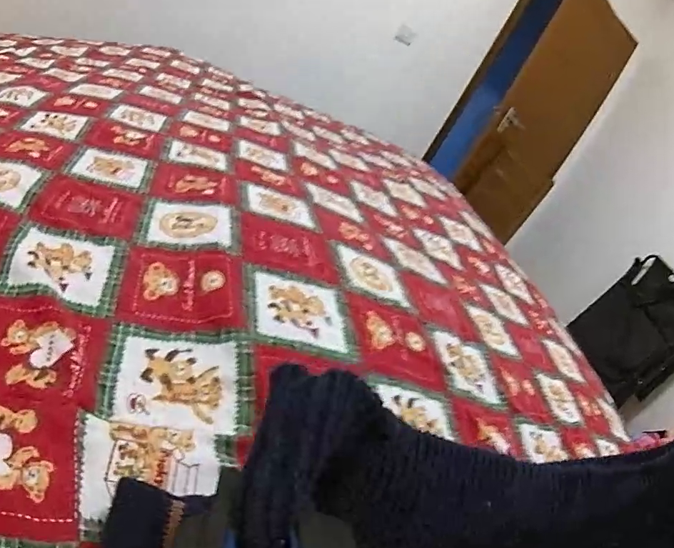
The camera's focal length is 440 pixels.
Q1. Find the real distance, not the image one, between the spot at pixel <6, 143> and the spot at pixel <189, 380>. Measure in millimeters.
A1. approximately 350 millimeters

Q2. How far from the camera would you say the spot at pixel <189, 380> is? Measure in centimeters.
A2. approximately 24.4 centimeters

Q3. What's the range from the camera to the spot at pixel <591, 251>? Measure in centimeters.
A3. approximately 225.9 centimeters

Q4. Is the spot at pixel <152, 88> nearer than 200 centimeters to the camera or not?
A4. yes

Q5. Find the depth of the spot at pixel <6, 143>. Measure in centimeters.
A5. approximately 35.4 centimeters

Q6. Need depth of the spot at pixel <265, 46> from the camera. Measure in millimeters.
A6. approximately 1771 millimeters

